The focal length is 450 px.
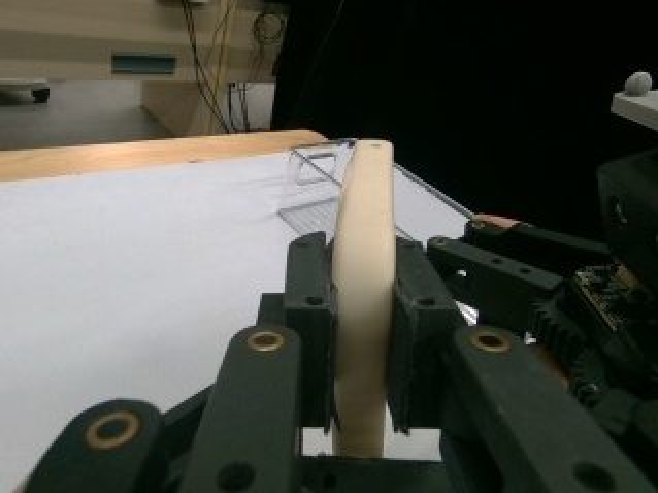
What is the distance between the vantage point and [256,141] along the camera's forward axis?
2.052 ft

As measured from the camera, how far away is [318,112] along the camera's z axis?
152.4cm

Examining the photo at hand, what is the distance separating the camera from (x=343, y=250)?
93 mm

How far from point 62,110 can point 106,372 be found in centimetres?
193.6

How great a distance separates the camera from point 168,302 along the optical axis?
317mm

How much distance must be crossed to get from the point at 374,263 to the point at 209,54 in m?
1.647

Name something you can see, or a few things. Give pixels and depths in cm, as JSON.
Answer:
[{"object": "case", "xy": [364, 269], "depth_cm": 9.1}]

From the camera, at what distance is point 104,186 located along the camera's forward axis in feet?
1.343

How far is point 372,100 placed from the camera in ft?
4.752

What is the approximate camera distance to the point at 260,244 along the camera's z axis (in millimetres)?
406

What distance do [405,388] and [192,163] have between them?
0.459 meters

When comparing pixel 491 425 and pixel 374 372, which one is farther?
pixel 374 372

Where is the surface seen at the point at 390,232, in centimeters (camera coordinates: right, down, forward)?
(1.3, -0.3, 9.9)

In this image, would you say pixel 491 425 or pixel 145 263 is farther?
pixel 145 263

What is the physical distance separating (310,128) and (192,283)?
1.293 m

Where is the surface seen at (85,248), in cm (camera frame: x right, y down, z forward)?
(-19.0, 0.1, 33.8)

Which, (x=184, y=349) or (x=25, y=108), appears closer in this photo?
(x=184, y=349)

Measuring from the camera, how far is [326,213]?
1.521 ft
